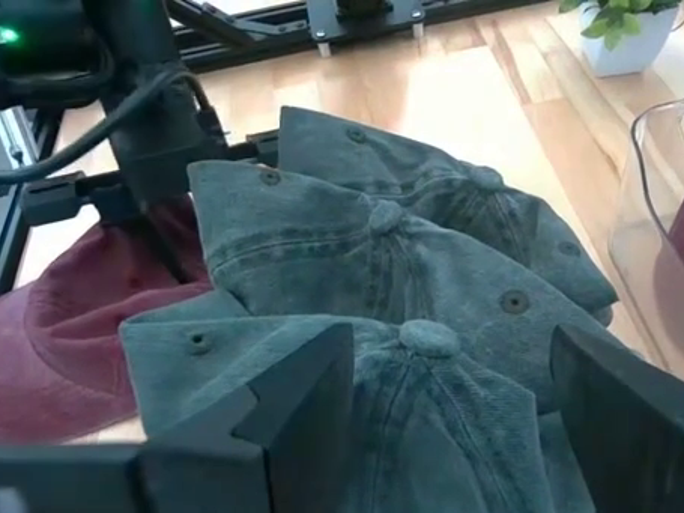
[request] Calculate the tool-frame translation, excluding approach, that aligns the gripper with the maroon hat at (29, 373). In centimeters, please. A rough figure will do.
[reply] left by 26, down by 12
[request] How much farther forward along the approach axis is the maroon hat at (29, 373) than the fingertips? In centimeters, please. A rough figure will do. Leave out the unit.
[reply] 18
